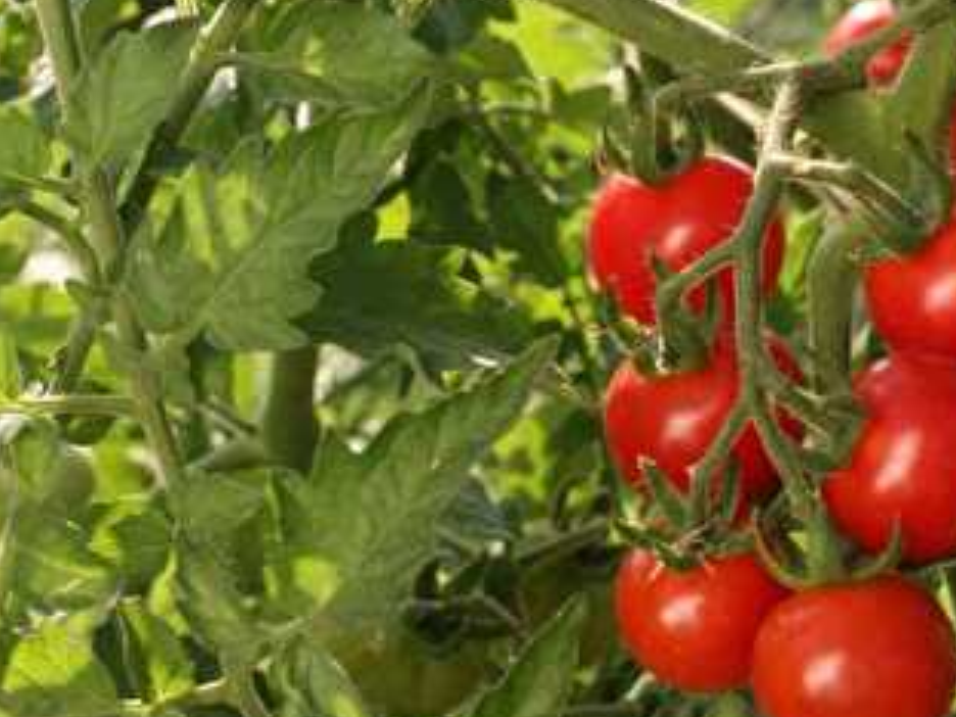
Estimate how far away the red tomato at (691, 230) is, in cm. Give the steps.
Endpoints: (585, 239), (785, 239)
Real size ~ 3.1 cm
Size in the image = 785 - 585 = 200 px
Focal length ~ 4190 px
Depth = focal length * real size / size in the image = 4190 * 3.1 / 200 = 64.9 cm
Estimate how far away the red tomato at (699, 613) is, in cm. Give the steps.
Endpoints: (613, 592), (784, 592)
Real size ~ 2.7 cm
Size in the image = 784 - 613 = 171 px
Depth = focal length * real size / size in the image = 4190 * 2.7 / 171 = 66.2 cm
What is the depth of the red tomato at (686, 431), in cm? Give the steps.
Endpoints: (612, 375), (798, 375)
Real size ~ 2.9 cm
Size in the image = 798 - 612 = 186 px
Depth = focal length * real size / size in the image = 4190 * 2.9 / 186 = 65.3 cm
